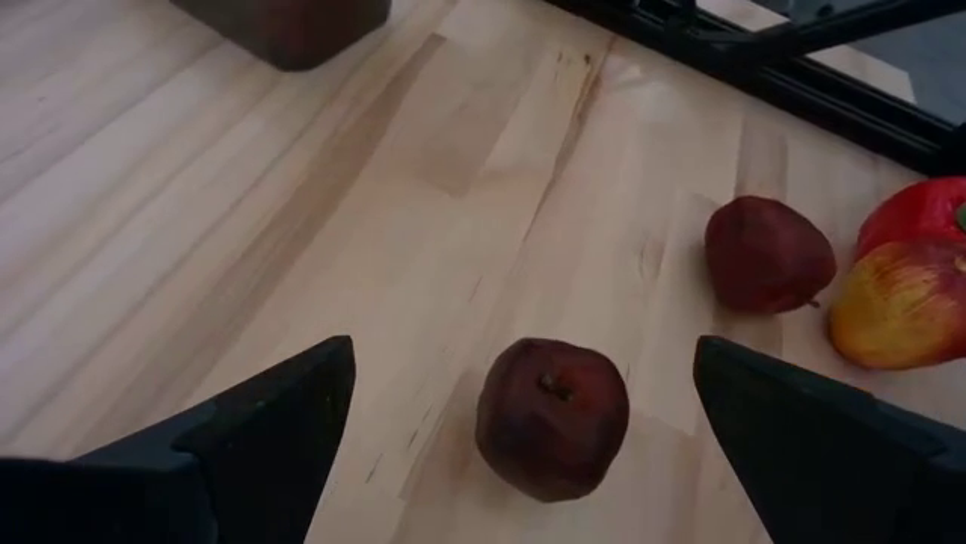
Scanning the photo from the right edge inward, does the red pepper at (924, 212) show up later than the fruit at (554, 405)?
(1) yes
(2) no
2
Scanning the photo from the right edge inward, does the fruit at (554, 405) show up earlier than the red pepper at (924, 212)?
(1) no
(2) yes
1
